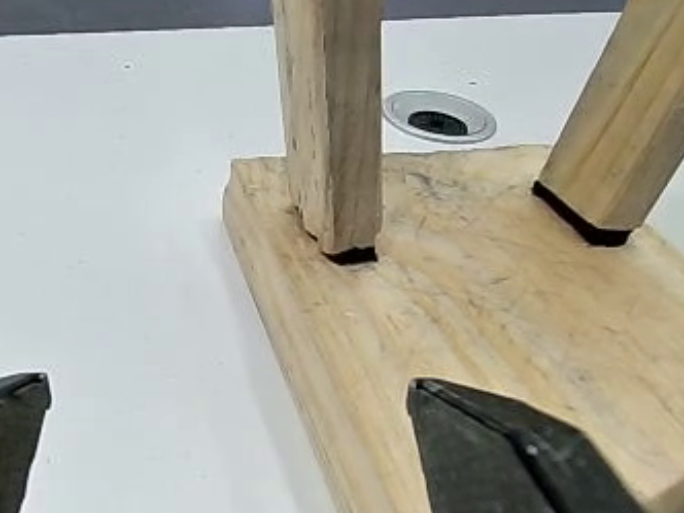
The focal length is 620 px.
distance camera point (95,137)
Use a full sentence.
From where the picture was taken, point (95,137) is about 11.6 in away.
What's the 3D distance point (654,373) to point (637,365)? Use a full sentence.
The direct distance between point (654,373) and point (637,365) works out to 0.2 in.
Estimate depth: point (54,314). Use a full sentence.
Measured from the camera, point (54,314) is 7.8 in away.
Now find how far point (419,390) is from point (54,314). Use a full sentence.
The direct distance between point (54,314) and point (419,390) works out to 5.8 in.
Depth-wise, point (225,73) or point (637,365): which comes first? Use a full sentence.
Between point (225,73) and point (637,365), the one that comes first in depth is point (637,365).
